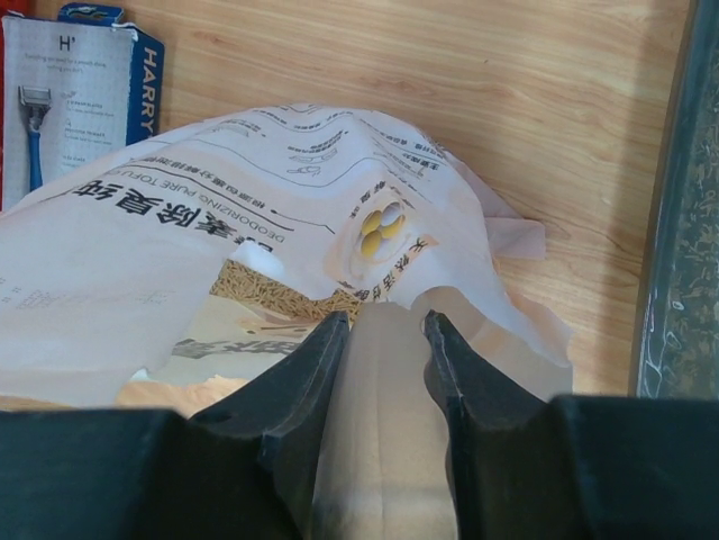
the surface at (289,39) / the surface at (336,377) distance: 30 cm.
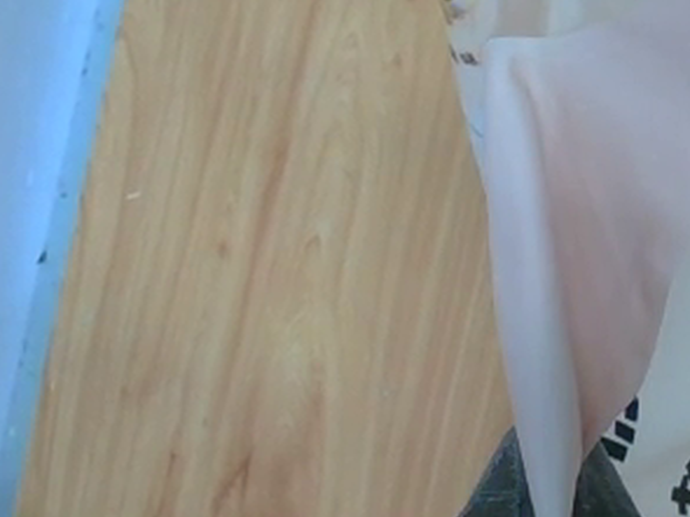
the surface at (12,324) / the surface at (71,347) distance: 5 cm.
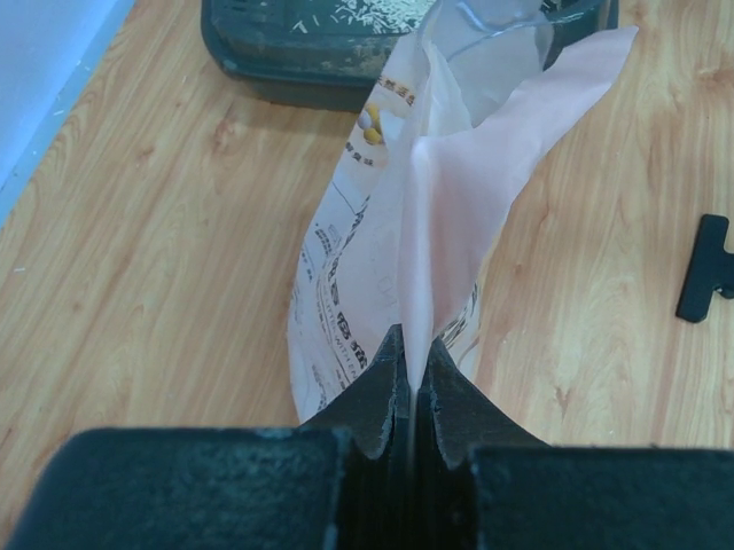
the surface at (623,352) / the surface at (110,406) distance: 41 cm.
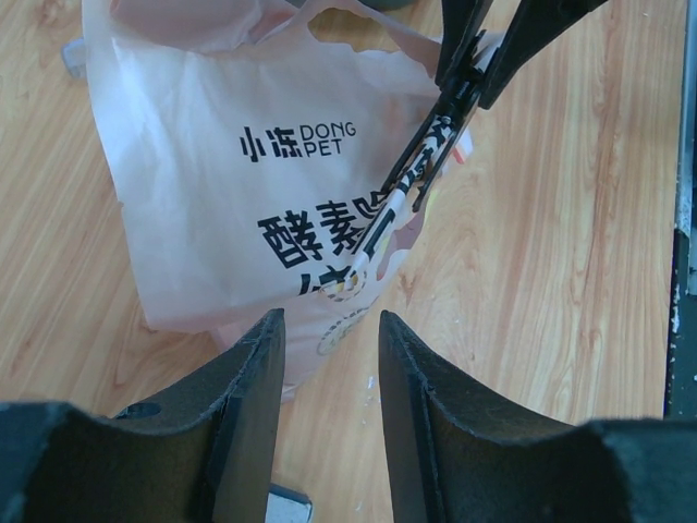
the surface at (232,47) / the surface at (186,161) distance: 5 cm.
